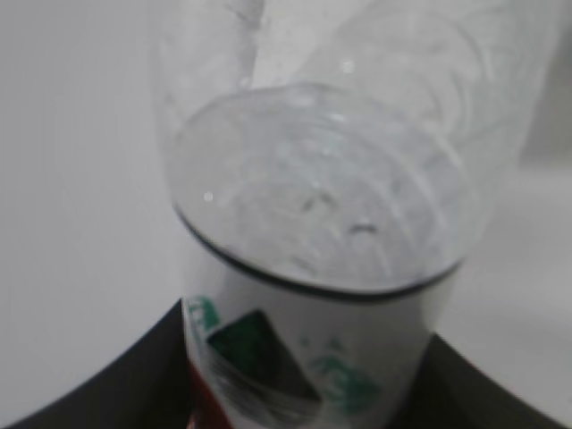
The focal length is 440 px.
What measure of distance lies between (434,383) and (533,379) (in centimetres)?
12.4

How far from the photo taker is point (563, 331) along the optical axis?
172mm

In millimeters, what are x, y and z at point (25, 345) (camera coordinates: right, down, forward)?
(-176, 98, 299)

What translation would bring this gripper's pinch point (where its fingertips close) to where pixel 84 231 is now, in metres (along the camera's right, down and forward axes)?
(-0.151, -0.008, 0.207)

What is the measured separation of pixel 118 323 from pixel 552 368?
10.90 inches

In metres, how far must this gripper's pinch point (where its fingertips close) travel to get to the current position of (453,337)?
0.116

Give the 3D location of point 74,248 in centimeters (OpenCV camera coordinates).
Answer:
(-15.4, 3.5, 32.3)

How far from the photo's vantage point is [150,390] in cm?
7.5

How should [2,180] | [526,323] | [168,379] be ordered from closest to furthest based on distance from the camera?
[168,379] < [526,323] < [2,180]

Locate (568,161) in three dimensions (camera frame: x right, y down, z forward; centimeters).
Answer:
(12.0, -1.6, 18.9)

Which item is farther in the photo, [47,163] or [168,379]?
[47,163]

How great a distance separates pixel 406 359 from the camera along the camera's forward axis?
0.306 ft

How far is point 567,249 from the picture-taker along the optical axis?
0.179 metres

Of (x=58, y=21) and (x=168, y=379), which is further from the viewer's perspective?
(x=58, y=21)

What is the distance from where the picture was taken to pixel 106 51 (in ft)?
1.142

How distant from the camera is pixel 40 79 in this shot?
31.7 cm

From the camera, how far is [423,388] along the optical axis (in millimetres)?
85

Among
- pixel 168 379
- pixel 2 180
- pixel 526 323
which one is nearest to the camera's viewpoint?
pixel 168 379

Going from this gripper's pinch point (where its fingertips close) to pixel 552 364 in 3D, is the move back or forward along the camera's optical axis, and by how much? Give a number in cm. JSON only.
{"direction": "forward", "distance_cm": 5.1}

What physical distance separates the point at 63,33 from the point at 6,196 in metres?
0.127

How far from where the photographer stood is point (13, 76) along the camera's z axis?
0.999ft

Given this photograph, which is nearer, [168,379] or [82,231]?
[168,379]

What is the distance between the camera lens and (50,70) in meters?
0.321

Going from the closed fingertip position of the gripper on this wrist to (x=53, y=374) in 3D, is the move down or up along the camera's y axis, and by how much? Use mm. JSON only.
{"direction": "down", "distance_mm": 90}

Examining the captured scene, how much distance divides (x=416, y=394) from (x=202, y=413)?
4.4cm

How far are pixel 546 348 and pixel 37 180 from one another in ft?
1.040
